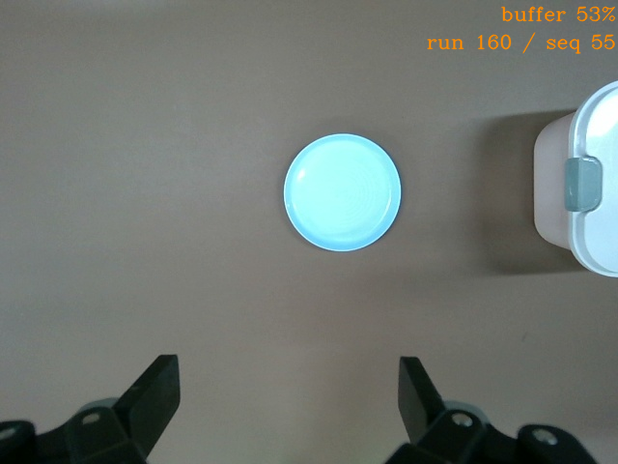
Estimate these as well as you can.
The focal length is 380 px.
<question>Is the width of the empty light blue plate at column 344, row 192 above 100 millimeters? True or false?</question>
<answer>True.</answer>
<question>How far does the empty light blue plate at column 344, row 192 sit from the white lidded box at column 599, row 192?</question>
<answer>335 millimeters.</answer>
